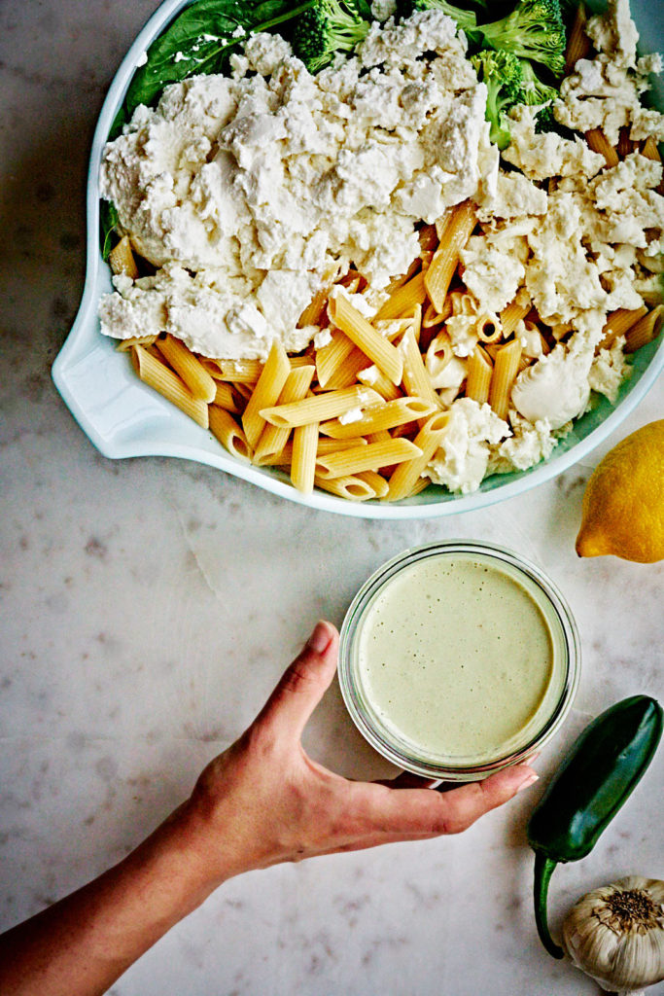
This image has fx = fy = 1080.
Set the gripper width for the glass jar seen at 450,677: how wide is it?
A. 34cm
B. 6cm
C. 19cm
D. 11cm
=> D
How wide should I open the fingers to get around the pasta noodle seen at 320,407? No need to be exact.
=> 1cm
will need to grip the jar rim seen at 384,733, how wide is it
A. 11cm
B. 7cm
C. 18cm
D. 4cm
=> A
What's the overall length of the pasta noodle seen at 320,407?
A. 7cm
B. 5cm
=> B
